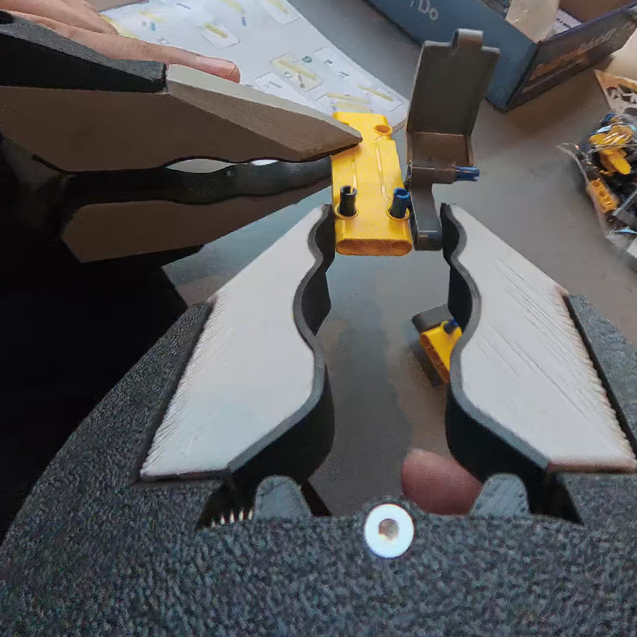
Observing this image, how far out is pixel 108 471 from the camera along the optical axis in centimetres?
7.2

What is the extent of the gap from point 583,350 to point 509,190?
0.695ft

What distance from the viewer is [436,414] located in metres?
0.19

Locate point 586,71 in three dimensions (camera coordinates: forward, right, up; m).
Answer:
(0.338, 0.250, 0.229)

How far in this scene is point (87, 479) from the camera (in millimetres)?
71

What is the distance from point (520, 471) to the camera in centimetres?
6.5

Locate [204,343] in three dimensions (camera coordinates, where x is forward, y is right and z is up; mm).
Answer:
(89, -20, -4)

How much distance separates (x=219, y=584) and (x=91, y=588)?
0.054 feet

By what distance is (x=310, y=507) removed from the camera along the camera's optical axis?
0.17m

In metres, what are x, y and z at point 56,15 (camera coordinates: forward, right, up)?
(0.142, -0.082, 0.098)

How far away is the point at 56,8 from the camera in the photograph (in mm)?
142

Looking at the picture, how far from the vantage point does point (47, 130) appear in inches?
4.91

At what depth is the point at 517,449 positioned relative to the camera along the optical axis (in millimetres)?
64

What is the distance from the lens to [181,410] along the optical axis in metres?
0.08
